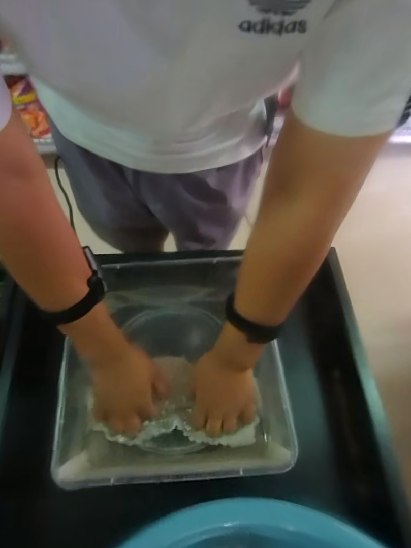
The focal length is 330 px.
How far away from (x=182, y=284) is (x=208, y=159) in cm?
21.3

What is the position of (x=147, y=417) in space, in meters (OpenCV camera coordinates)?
(-0.092, 0.219, 0.494)

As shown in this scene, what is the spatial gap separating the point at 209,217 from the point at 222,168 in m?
0.110

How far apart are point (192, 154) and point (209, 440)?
43.3 cm

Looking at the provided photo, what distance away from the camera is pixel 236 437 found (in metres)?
0.506

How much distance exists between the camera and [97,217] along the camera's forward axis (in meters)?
0.635

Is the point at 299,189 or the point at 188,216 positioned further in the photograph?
the point at 188,216

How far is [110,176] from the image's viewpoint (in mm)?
535

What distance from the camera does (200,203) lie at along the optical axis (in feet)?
1.825

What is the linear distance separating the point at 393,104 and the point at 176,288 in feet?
1.377

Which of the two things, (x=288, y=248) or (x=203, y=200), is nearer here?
(x=288, y=248)

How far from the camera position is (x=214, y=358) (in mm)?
457

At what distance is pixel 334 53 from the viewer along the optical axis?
0.717 feet

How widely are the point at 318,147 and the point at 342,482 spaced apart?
1.632 feet

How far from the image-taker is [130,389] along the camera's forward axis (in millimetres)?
475

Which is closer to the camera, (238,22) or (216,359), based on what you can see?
(238,22)

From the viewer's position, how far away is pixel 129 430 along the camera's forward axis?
0.485 m

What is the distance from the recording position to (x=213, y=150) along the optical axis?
477 mm

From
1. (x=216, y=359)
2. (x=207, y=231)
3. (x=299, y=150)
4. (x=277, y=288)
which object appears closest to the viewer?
(x=299, y=150)

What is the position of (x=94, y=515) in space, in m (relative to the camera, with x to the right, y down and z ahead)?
(-0.183, 0.392, 0.515)

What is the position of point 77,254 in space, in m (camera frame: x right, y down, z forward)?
(-0.143, -0.021, 0.355)

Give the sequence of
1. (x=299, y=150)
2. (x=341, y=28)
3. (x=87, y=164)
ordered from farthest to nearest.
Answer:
(x=87, y=164) > (x=299, y=150) > (x=341, y=28)

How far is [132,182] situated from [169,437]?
415 millimetres
